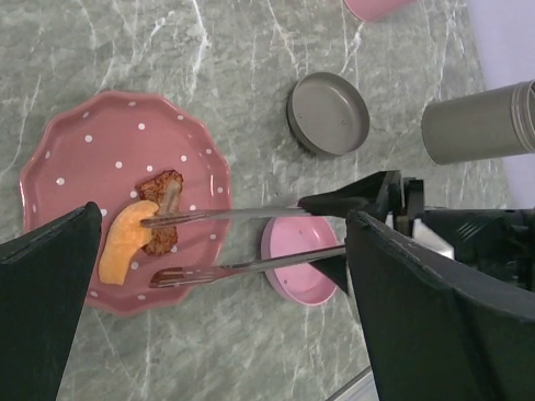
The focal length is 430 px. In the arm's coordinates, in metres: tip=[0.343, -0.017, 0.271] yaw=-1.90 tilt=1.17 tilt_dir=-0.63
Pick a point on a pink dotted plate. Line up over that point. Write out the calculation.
Pink dotted plate: at (106, 145)
Where the gripper would land: (60, 235)
Gap right in the picture ≈ 0.031 m
Gap up in the picture ≈ 0.080 m
Picture right, in the arm's axes = (cos(yaw), sin(yaw)) = (cos(-1.90), sin(-1.90)) = (-0.323, -0.946)
Picture up, in the arm's axes = (-sin(yaw), cos(yaw)) = (0.946, -0.323)
Move = gap right × picture right + gap up × picture up = 0.031 × (-0.323, -0.946) + 0.080 × (0.946, -0.323) = (0.066, -0.055) m
Target = tip + move = (0.343, -0.017) + (0.066, -0.055) = (0.409, -0.072) m
Length of the move = √(0.066² + (-0.055)²) = 0.086 m
Lined up already (within 0.02 m)? 0.086 ≥ 0.02, so no
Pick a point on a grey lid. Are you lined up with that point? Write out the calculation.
Grey lid: at (329, 115)
Where the gripper would land: (60, 235)
Gap right in the picture ≈ 0.314 m
Gap up in the picture ≈ 0.161 m
Picture right, in the arm's axes = (cos(yaw), sin(yaw)) = (cos(-1.90), sin(-1.90)) = (-0.323, -0.946)
Picture up, in the arm's axes = (-sin(yaw), cos(yaw)) = (0.946, -0.323)
Move = gap right × picture right + gap up × picture up = 0.314 × (-0.323, -0.946) + 0.161 × (0.946, -0.323) = (0.051, -0.349) m
Target = tip + move = (0.343, -0.017) + (0.051, -0.349) = (0.394, -0.366) m
Length of the move = √(0.051² + (-0.349)²) = 0.353 m
Lined up (within 0.02 m)? 0.353 ≥ 0.02, so no
